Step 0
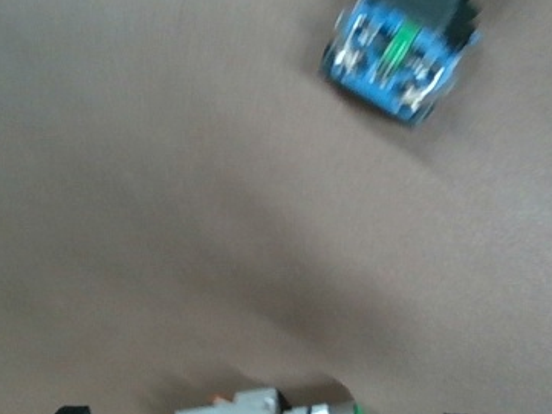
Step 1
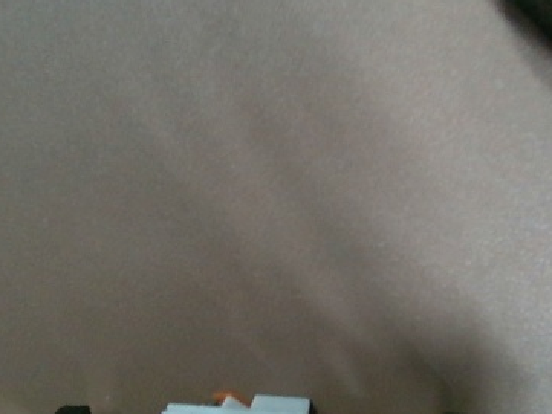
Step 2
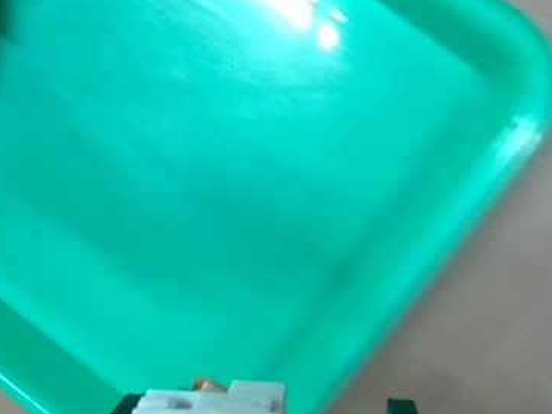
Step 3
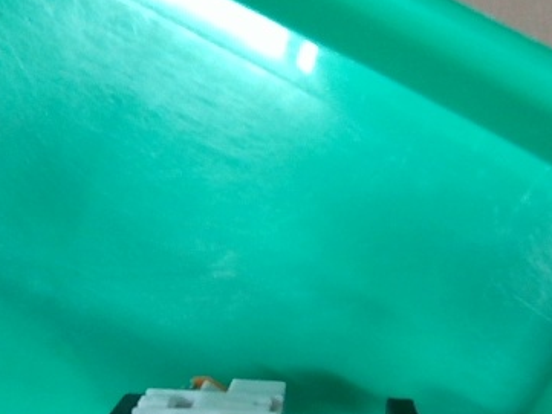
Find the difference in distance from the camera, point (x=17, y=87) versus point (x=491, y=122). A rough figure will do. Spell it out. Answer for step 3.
Three centimetres.
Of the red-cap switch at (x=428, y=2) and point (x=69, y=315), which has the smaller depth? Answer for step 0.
The red-cap switch at (x=428, y=2).
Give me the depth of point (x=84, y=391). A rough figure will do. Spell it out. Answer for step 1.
Fifteen centimetres.
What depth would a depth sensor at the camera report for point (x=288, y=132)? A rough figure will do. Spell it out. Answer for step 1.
Fourteen centimetres.
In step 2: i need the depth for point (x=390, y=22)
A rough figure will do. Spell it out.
Twenty-three centimetres.
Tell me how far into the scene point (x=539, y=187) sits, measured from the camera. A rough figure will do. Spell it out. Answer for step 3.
Sixteen centimetres.
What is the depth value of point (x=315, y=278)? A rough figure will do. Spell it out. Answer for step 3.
Seventeen centimetres.
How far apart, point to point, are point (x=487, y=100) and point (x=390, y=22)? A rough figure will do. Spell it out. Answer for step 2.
Five centimetres.
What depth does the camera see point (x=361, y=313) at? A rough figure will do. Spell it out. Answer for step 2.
Twenty-two centimetres.
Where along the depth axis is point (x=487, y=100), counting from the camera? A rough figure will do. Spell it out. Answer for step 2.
Twenty-two centimetres.
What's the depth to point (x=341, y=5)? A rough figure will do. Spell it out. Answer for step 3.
Fifteen centimetres.
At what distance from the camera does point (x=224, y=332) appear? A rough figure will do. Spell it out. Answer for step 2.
Twenty-seven centimetres.
